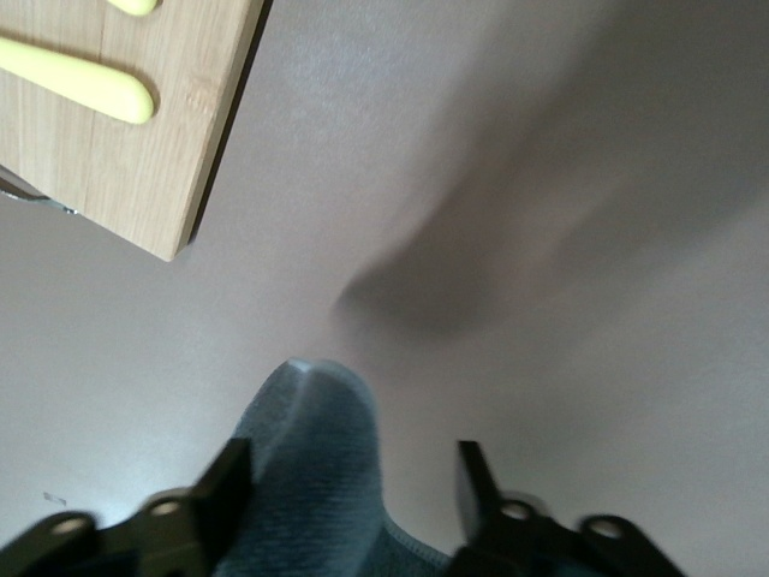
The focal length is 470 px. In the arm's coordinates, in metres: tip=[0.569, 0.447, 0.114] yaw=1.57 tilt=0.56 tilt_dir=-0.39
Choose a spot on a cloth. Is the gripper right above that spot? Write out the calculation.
Cloth: at (316, 519)
Spot straight below the gripper: (356, 459)
Offset right in the image ≈ -0.005 m
Offset up in the image ≈ 0.006 m (measured parallel to the ground, though from here the point appears below the landing spot)
Image right, in the arm's axes = (cos(yaw), sin(yaw)) = (cos(1.57), sin(1.57)) = (0.001, 1.000)
Image up, in the arm's axes = (-sin(yaw), cos(yaw)) = (-1.000, 0.001)
Move = offset right × image right + offset up × image up = -0.005 × (0.001, 1.000) + 0.006 × (-1.000, 0.001) = (-0.006, -0.005) m
Goal = tip + move = (0.569, 0.447) + (-0.006, -0.005) = (0.563, 0.442) m
Distance to move = √((-0.006)² + (-0.005)²) = 0.008 m
Lined up (within 0.02 m)? 0.008 < 0.02, so yes
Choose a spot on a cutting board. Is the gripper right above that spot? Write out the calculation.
Cutting board: at (135, 179)
Spot straight below the gripper: (356, 459)
Offset right in the image ≈ -0.144 m
Offset up in the image ≈ 0.051 m
Image right, in the arm's axes = (cos(yaw), sin(yaw)) = (cos(1.57), sin(1.57)) = (0.001, 1.000)
Image up, in the arm's axes = (-sin(yaw), cos(yaw)) = (-1.000, 0.001)
Move = offset right × image right + offset up × image up = -0.144 × (0.001, 1.000) + 0.051 × (-1.000, 0.001) = (-0.051, -0.144) m
Goal = tip + move = (0.569, 0.447) + (-0.051, -0.144) = (0.518, 0.303) m
Distance to move = √((-0.051)² + (-0.144)²) = 0.153 m
Lined up (within 0.02 m)? 0.153 ≥ 0.02, so no
